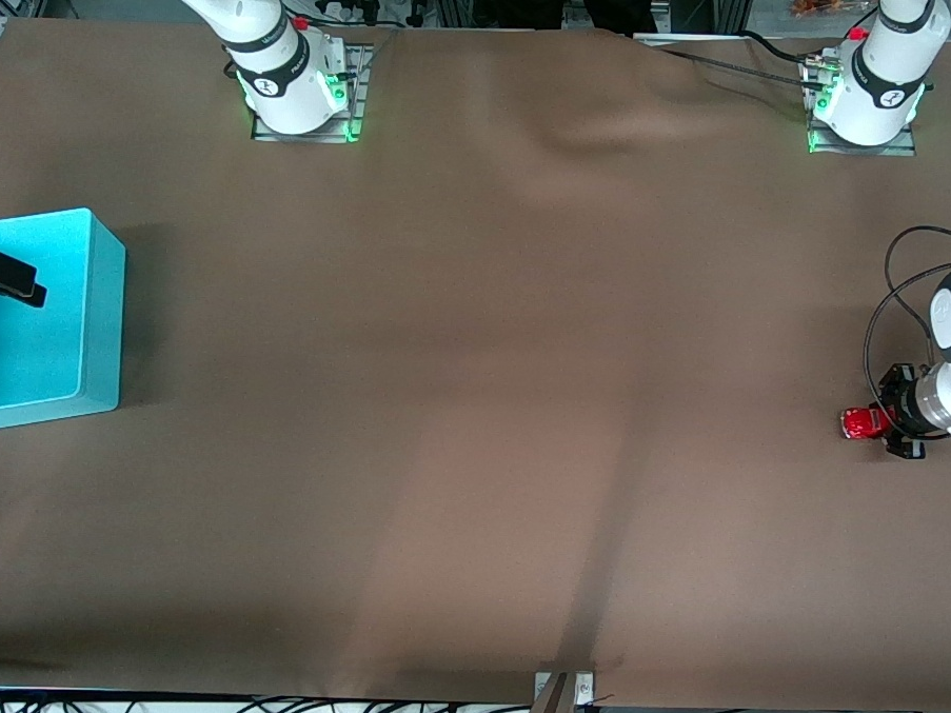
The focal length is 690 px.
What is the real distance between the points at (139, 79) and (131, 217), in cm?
29.9
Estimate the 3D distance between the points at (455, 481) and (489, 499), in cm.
5.9
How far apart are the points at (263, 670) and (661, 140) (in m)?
1.067
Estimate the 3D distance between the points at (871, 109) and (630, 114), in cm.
41.4
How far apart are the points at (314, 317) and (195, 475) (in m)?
0.305
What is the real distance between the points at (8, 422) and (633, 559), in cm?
98.5
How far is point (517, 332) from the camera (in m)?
1.131
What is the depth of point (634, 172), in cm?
121.8
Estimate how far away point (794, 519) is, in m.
1.033
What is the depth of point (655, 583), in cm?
100.6
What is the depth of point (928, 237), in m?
1.184
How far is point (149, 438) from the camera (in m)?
1.078
